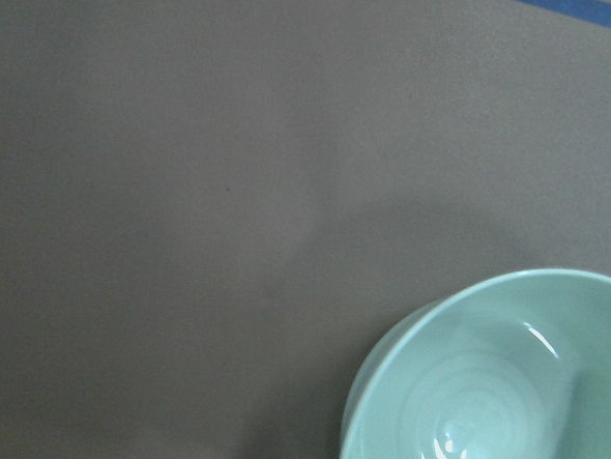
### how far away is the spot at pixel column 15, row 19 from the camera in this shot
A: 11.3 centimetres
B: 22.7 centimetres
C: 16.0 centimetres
C

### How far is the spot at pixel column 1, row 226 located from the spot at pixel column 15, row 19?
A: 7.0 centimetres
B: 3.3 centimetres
A

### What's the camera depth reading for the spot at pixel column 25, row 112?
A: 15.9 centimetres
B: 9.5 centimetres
A

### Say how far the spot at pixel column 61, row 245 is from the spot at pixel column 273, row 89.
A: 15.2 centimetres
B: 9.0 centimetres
B

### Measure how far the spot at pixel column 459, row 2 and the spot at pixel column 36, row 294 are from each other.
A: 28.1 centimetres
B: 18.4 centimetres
B

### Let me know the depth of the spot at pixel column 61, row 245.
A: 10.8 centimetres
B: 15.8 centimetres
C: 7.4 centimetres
B

